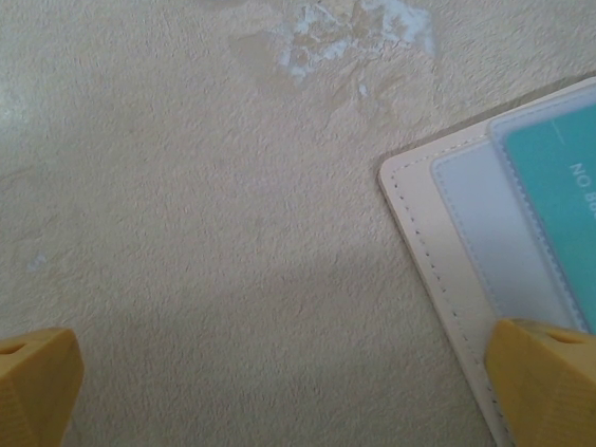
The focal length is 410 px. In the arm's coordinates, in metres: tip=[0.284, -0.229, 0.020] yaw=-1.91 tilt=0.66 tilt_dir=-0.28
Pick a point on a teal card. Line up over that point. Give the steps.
Teal card: at (566, 204)
Where the gripper would land: (281, 337)
Error right in the picture: about 0.068 m
Error up in the picture: about 0.032 m
Picture right, in the arm's axes = (cos(yaw), sin(yaw)) = (cos(-1.91), sin(-1.91)) = (-0.333, -0.943)
Picture up, in the arm's axes = (-sin(yaw), cos(yaw)) = (0.943, -0.333)
Move = error right * picture right + error up * picture up = 0.068 * (-0.333, -0.943) + 0.032 * (0.943, -0.333) = (0.008, -0.075) m
Target = tip + move = (0.284, -0.229) + (0.008, -0.075) = (0.292, -0.304) m
Length of the move = sqrt(0.008^2 + (-0.075)^2) = 0.075 m
Lined up before the move (within 0.02 m)? 0.075 >= 0.02, so no
